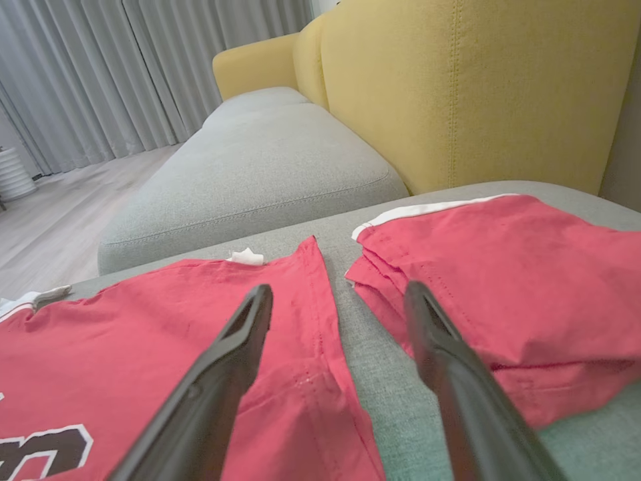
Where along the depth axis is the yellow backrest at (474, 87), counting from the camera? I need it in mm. The camera sees the yellow backrest at (474, 87) at a depth of 443 millimetres.
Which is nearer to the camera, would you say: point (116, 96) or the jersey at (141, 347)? In the comparison between point (116, 96) and the jersey at (141, 347), the closer to the camera is the jersey at (141, 347).
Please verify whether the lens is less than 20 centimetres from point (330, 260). no
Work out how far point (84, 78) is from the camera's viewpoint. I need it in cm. Point (84, 78) has a depth from the camera of 307.1 centimetres.
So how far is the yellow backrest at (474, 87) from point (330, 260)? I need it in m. The actual distance between the yellow backrest at (474, 87) and point (330, 260) is close to 0.341 metres.
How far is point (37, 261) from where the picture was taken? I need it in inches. From the viewpoint of this photo, point (37, 261) is 57.0 inches away.
